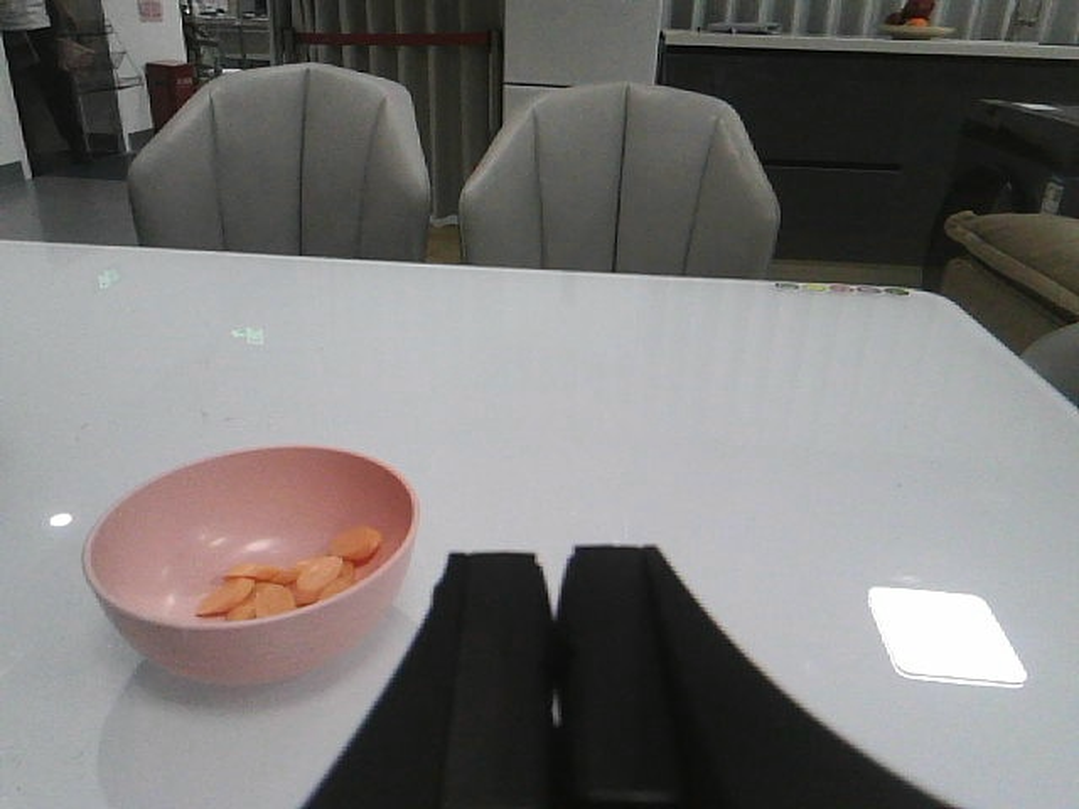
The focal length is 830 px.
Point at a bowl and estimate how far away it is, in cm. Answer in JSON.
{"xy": [272, 504], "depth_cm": 40.9}
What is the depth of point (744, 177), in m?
1.201
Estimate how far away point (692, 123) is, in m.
1.266
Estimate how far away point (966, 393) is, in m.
0.645
